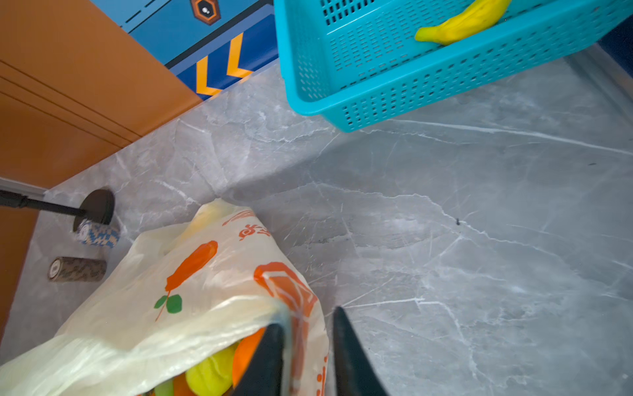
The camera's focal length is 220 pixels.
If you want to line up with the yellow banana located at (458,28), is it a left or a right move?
Right
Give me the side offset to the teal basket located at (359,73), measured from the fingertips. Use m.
Right 0.081 m
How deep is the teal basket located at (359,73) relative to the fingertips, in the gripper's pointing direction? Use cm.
About 31.5 cm
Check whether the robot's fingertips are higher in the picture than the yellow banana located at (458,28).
No
